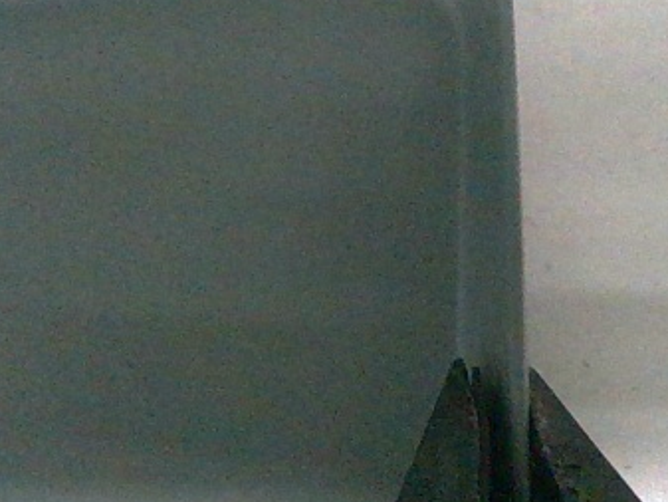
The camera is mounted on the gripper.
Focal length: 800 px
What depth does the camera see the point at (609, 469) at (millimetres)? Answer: 78 mm.
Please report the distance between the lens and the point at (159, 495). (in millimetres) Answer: 108 mm.
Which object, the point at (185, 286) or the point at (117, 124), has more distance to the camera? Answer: The point at (117, 124).
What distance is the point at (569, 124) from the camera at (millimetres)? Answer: 146 mm.
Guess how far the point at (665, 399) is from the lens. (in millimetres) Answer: 113 mm.
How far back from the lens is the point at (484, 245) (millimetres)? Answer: 117 mm.
